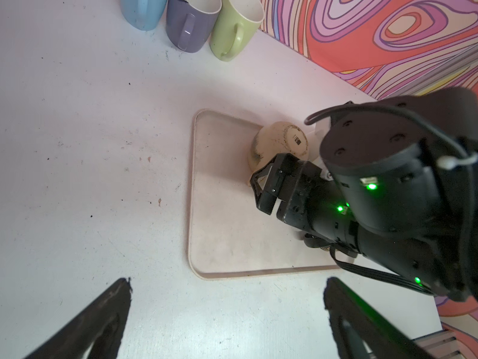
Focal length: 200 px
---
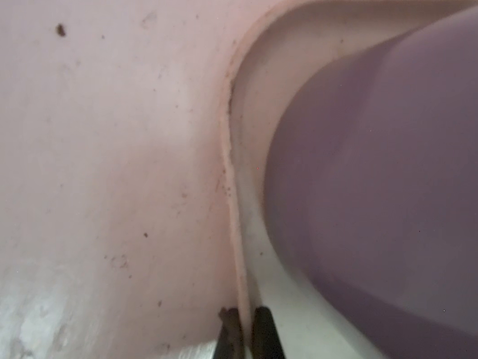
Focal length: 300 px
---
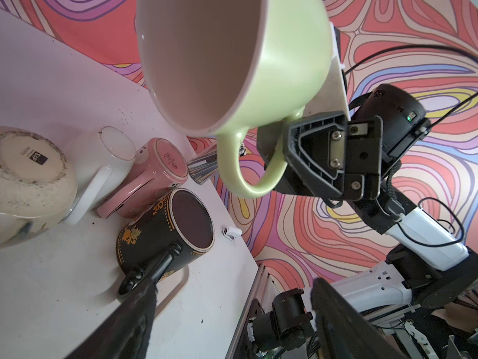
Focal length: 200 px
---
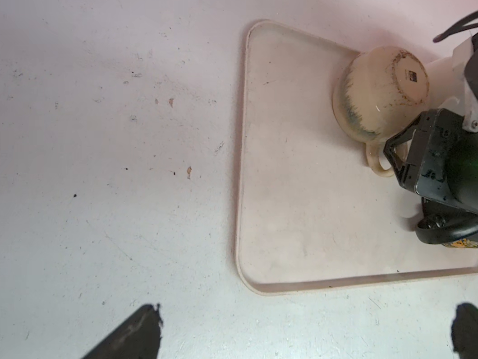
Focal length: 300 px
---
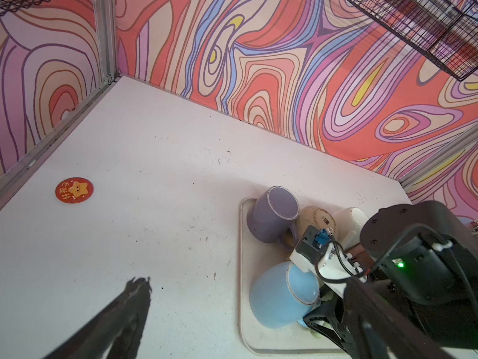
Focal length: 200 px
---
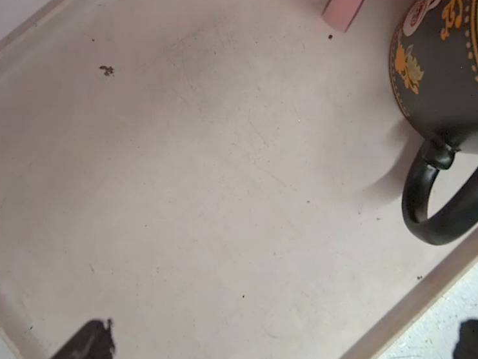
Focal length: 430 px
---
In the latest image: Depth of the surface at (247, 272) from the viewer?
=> 27.7 centimetres
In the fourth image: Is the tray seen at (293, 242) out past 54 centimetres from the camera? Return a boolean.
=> false
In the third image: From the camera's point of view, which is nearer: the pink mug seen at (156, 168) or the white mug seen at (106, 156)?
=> the white mug
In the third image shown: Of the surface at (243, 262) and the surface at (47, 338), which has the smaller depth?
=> the surface at (47, 338)
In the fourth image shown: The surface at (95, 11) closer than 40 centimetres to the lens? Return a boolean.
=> true
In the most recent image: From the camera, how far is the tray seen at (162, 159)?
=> 27.3 centimetres
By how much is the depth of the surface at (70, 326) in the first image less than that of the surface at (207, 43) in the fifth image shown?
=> 49.8 centimetres
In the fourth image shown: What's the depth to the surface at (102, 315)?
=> 26.2 centimetres
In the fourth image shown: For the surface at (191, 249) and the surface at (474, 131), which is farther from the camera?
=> the surface at (191, 249)
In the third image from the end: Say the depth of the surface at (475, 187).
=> 18.5 centimetres
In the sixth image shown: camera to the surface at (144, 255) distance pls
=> 27.8 centimetres
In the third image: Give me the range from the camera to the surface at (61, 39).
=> 45.6 centimetres
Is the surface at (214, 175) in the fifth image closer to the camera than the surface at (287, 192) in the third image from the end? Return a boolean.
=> false
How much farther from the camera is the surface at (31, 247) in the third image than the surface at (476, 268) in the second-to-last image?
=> 6.9 centimetres
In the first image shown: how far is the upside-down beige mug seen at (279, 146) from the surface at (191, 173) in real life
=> 14.9 centimetres
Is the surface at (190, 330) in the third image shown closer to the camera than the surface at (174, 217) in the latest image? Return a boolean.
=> false
